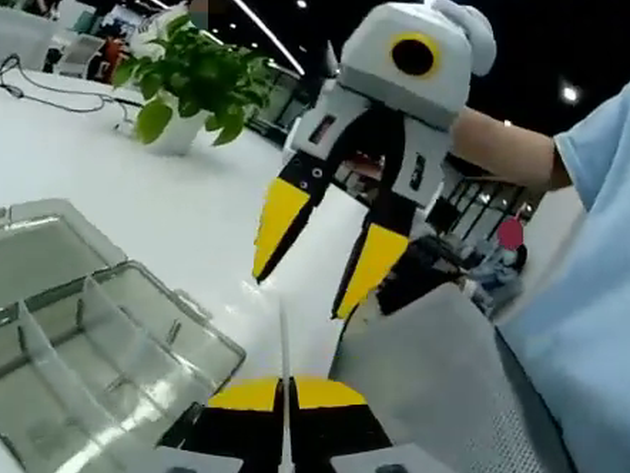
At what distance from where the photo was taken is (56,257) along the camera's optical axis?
167mm

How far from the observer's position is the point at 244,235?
18.59 inches

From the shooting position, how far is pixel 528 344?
185mm

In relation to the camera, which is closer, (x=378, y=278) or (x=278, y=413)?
(x=278, y=413)

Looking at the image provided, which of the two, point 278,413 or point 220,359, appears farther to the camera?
point 220,359

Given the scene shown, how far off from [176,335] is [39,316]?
105 millimetres

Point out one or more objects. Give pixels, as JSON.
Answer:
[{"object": "clear divider", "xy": [282, 332]}]

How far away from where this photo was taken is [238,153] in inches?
41.01

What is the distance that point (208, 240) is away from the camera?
1.291 feet

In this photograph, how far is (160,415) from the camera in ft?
0.499

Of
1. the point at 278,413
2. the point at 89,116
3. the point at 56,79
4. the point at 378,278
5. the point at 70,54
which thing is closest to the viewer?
the point at 278,413

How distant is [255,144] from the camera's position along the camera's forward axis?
4.911 feet

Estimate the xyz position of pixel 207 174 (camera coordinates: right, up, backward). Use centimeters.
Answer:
(-23.8, 14.0, -63.1)

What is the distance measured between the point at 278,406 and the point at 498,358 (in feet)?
0.713

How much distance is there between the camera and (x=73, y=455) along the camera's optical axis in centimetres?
8.9

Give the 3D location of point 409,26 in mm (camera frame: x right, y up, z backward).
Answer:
(50, 103, -117)

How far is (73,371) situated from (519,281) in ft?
8.365

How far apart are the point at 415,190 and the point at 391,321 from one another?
23.8 cm
